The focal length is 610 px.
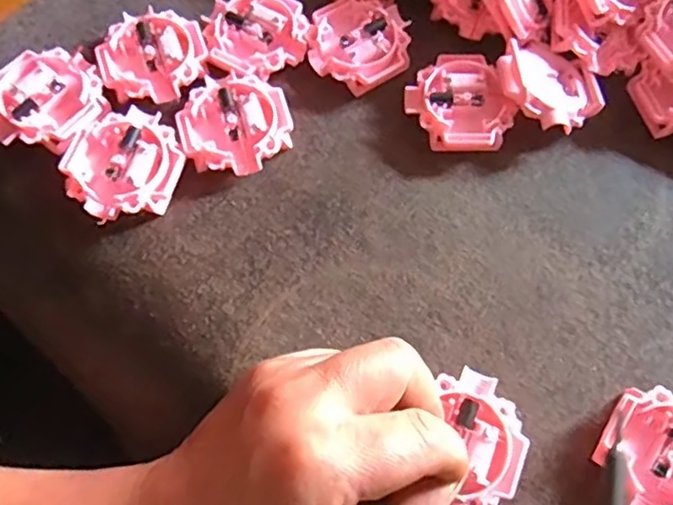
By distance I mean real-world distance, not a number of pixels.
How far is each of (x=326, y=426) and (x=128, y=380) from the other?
0.451 ft

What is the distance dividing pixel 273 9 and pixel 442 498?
24.6 centimetres

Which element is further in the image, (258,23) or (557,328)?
(258,23)

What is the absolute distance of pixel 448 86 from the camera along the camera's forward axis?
30.2cm

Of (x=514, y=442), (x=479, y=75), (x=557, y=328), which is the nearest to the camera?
(x=514, y=442)

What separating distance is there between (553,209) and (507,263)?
37 mm

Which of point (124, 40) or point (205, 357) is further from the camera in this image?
point (124, 40)

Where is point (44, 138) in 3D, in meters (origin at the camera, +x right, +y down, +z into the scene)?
(-0.138, -0.054, 0.300)

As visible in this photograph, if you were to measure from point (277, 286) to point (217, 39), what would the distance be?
135 mm

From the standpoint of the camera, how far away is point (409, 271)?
0.29 metres

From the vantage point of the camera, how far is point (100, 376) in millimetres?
314

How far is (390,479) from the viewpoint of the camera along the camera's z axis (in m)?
0.20

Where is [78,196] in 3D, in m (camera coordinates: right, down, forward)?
(-0.116, -0.026, 0.287)

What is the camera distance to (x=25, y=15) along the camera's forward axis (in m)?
0.34

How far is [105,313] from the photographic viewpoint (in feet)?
0.95

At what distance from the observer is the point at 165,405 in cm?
28.9

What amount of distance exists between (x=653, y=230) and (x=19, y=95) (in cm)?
31.4

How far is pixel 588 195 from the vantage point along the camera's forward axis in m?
0.30

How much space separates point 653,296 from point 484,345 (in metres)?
0.09

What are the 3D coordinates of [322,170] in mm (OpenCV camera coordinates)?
(-6, -41, 304)

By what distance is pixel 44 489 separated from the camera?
0.809 feet

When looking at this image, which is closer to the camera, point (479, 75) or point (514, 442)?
point (514, 442)

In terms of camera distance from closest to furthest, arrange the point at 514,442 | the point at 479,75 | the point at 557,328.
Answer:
the point at 514,442, the point at 557,328, the point at 479,75
